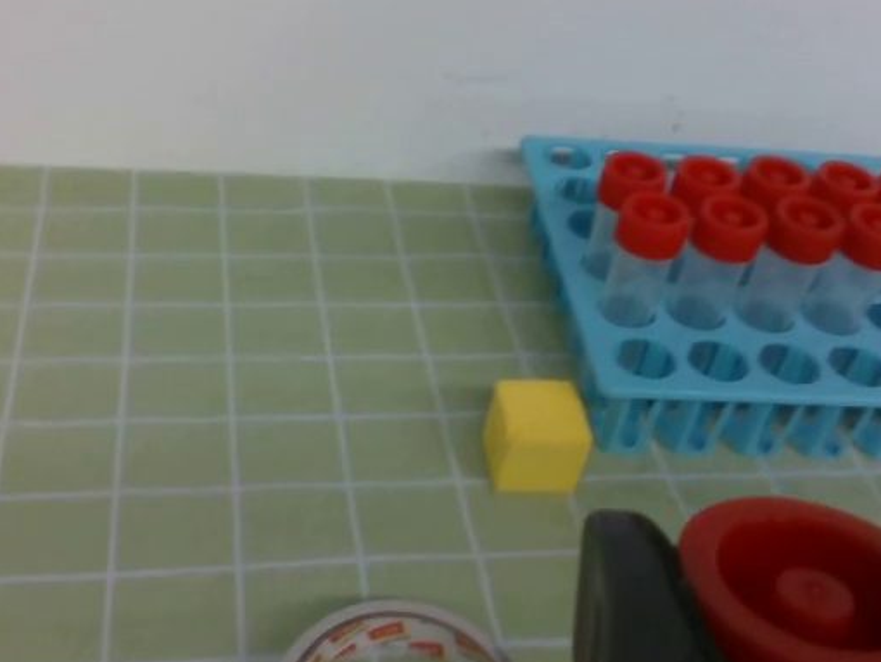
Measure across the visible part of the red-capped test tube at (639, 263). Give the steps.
Physical size ≈ 6.6 cm
Opposite edges: (620, 323), (663, 194)
Apparent size = sqrt((663 - 620)^2 + (323 - 194)^2) = 136 px
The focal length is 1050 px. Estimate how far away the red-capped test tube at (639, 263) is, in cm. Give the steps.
Depth = focal length * physical size / apparent size = 1050 * 6.6 / 136 = 51.0 cm
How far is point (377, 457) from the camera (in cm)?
49.5
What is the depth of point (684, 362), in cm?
48.9
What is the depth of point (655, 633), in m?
0.088
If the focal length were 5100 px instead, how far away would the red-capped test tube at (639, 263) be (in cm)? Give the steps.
Depth = focal length * physical size / apparent size = 5100 * 6.6 / 136 = 247.5 cm
